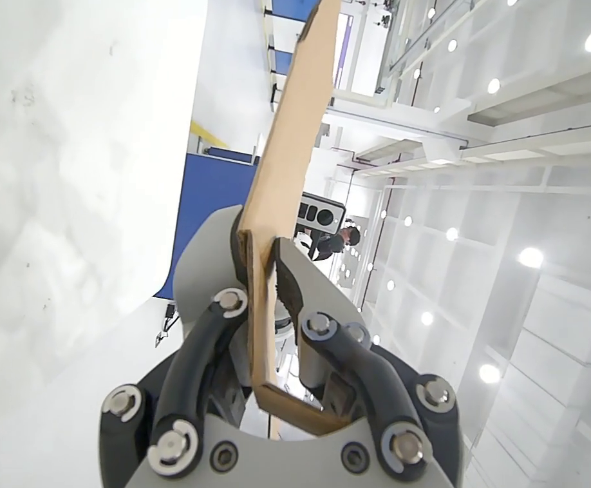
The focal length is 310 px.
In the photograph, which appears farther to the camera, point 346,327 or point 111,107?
point 111,107

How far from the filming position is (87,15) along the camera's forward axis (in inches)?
10.60

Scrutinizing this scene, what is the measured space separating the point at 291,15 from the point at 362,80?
3.227 m

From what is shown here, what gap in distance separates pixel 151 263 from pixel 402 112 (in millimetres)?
6655

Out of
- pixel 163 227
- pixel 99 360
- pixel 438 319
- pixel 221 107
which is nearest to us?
pixel 163 227

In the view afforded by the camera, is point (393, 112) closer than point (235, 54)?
No

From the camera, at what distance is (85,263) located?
35.2 centimetres

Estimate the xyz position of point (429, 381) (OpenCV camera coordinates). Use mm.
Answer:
(35, 36, 81)

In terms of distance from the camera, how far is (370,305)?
833.5 cm

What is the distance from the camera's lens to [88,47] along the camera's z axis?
0.281 m

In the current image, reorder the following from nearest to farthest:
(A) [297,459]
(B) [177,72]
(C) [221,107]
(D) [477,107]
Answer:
1. (A) [297,459]
2. (B) [177,72]
3. (C) [221,107]
4. (D) [477,107]

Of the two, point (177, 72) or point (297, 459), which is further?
point (177, 72)

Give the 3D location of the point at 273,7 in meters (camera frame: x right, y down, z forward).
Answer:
(-0.333, -3.557, 4.492)

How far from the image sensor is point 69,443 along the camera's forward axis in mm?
1603

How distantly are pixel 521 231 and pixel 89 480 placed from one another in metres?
6.131

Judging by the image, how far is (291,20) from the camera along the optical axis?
15.429 ft

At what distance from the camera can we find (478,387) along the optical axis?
16.779 feet

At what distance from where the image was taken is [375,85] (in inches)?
289.24

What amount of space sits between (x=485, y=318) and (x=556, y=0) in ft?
15.511

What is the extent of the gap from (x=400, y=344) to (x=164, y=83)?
7510 mm

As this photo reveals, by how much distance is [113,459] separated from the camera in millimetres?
63

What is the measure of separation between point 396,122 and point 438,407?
6870 millimetres

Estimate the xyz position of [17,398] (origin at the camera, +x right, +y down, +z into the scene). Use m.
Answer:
(-0.263, 0.146, 0.270)
